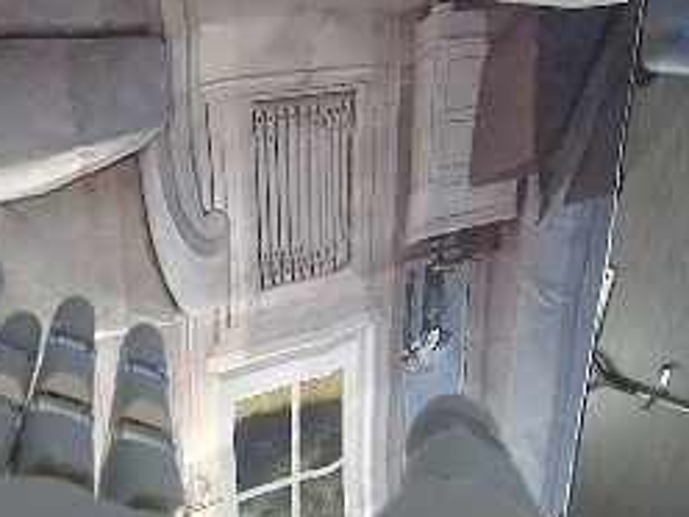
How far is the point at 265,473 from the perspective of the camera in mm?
760

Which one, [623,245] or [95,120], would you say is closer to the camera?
[95,120]

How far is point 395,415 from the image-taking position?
2.956ft

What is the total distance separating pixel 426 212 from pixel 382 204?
0.265 feet

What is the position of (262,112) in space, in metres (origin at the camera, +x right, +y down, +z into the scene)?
(-0.088, -0.139, 0.660)

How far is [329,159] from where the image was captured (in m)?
0.731

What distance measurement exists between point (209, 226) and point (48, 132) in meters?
0.191

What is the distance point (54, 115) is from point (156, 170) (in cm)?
11.1

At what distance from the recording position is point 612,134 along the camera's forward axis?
111.3 cm

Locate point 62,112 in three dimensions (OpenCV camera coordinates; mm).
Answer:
(-244, -122, 509)

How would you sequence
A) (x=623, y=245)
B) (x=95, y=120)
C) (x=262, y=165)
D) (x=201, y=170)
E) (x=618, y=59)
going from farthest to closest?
(x=623, y=245) → (x=618, y=59) → (x=262, y=165) → (x=201, y=170) → (x=95, y=120)

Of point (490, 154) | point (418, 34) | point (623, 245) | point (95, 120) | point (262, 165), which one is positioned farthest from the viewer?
point (623, 245)

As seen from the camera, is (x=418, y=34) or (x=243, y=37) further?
(x=418, y=34)

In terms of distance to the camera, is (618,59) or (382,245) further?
(618,59)

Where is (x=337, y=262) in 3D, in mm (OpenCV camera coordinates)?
(-14, 5, 765)

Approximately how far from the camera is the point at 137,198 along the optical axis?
1.885 ft

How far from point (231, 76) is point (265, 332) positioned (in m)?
0.260

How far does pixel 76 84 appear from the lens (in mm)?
517

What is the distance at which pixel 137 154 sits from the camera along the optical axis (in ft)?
1.854

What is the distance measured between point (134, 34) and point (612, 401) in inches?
75.11

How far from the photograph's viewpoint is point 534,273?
1057 mm

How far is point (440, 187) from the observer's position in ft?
2.862

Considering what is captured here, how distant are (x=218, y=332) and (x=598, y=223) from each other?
2.300 feet
